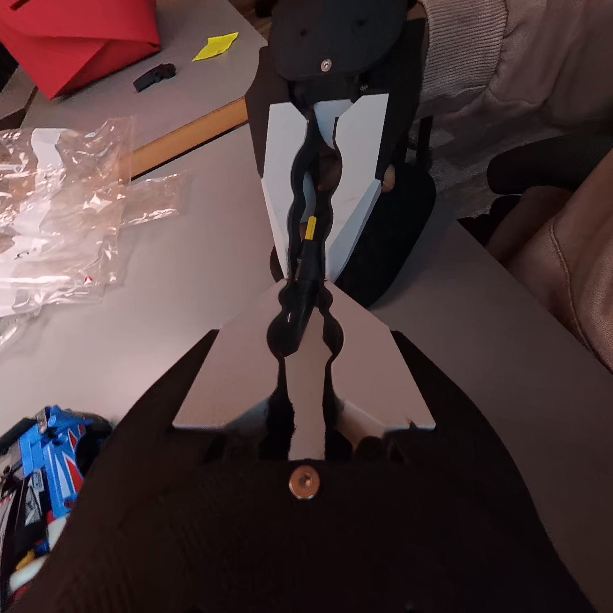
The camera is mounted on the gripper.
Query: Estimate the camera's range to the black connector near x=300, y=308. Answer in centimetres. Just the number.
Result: 14.6
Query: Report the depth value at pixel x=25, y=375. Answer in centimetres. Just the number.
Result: 29.6
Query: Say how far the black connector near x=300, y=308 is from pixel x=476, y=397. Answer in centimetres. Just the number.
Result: 14.3
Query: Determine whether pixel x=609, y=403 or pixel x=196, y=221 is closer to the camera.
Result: pixel x=609, y=403
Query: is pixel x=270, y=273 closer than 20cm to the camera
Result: No.
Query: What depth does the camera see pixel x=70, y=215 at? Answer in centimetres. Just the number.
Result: 34.5
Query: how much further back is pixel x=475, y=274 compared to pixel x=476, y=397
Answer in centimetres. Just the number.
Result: 3.9
